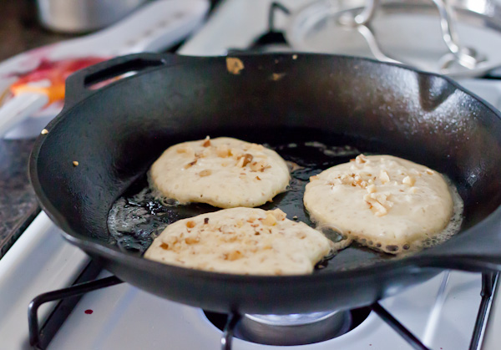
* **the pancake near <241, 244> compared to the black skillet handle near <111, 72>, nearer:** pancake
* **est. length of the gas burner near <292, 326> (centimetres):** 8.7
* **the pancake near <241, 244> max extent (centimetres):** 10.3
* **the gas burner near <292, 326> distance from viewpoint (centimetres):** 46.6
